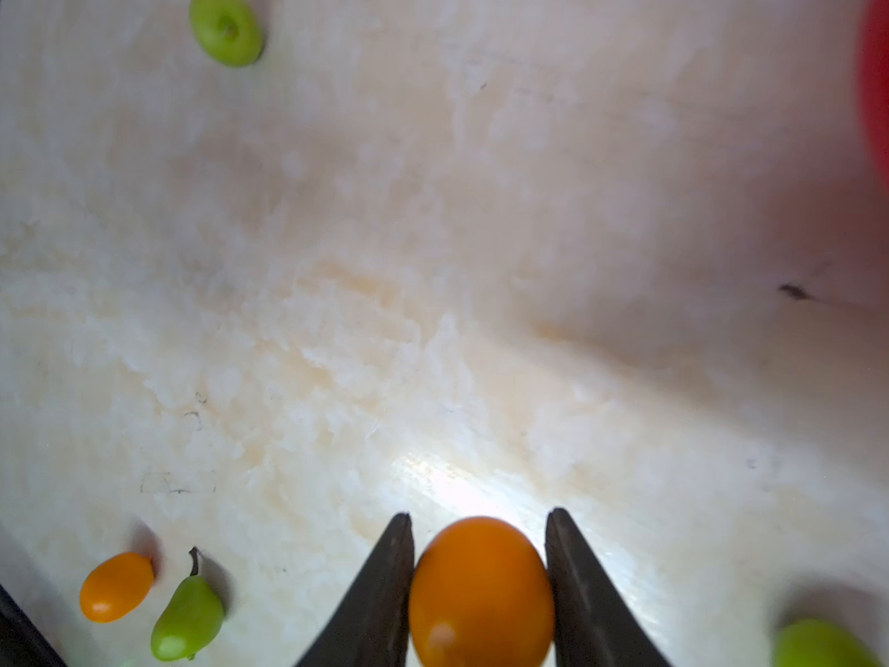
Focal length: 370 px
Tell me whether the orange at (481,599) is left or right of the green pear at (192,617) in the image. right
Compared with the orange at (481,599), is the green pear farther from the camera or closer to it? farther
